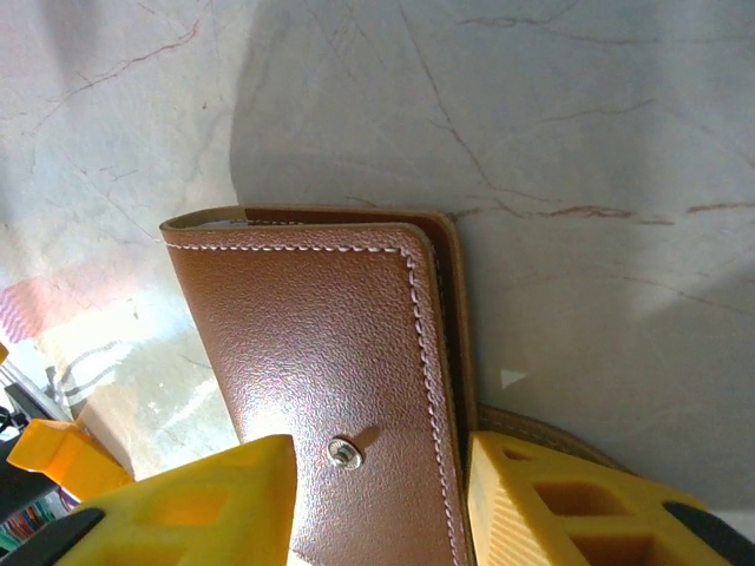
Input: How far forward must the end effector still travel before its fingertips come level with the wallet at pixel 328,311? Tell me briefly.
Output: I'd say 8 millimeters.
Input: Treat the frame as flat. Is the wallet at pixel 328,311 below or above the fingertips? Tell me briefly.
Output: The wallet at pixel 328,311 appears above the fingertips in the frame.
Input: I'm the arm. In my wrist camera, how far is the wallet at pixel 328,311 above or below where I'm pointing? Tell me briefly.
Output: Just 29 millimeters up.
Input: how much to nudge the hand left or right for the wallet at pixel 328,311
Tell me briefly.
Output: About 10 millimeters to the left, I think.
